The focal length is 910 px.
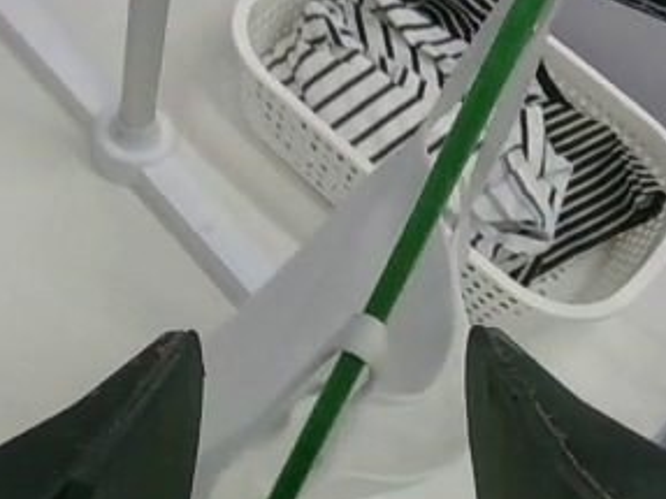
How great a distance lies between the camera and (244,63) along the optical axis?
63.0 centimetres

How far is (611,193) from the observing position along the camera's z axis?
71.0cm

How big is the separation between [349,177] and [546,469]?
55.3 cm

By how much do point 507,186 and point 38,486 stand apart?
0.609m

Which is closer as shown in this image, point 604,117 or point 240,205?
point 240,205

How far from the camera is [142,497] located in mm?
102

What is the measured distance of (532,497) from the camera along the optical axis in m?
0.096

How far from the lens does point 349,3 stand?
0.705 meters

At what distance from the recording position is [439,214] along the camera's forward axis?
18.5 centimetres

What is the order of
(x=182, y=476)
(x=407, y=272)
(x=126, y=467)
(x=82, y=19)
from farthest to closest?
(x=82, y=19)
(x=407, y=272)
(x=182, y=476)
(x=126, y=467)

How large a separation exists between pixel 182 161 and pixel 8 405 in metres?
0.223

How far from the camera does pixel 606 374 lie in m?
0.684

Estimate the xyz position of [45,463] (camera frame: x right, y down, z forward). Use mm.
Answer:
(-28, 21, 89)

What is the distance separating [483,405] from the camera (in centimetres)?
13.0

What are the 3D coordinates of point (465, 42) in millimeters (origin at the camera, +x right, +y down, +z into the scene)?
(107, -167, 732)

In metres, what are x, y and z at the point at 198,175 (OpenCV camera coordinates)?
(-0.100, -0.055, 0.670)

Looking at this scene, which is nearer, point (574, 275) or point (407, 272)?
point (407, 272)

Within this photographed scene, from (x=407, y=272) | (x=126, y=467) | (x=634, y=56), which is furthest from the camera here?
(x=634, y=56)

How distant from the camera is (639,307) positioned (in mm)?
729

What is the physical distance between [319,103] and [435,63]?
0.104m

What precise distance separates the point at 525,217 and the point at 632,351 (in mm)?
144

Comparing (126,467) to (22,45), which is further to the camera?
(22,45)

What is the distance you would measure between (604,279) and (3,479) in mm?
659
